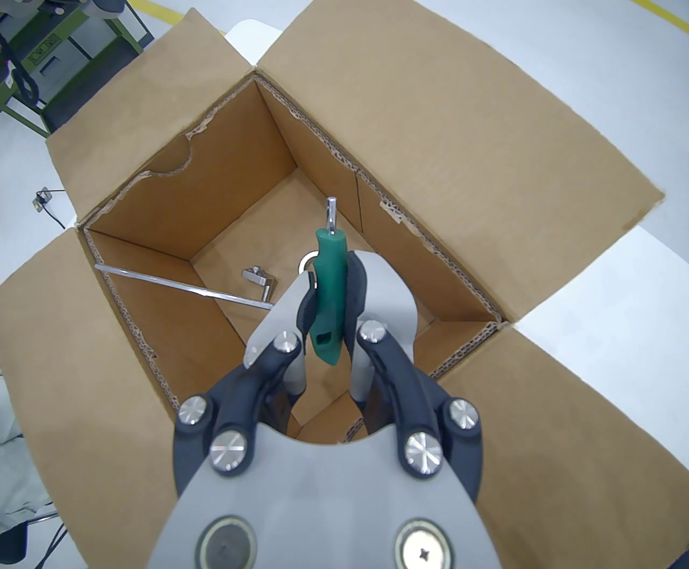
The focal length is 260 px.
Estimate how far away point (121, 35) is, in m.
1.181
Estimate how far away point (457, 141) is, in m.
0.170
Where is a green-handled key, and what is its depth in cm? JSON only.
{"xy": [331, 261], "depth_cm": 11.5}
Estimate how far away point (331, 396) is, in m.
0.320
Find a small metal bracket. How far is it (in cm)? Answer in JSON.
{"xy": [254, 273], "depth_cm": 34.1}
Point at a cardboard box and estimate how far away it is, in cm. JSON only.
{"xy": [202, 166], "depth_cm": 27.9}
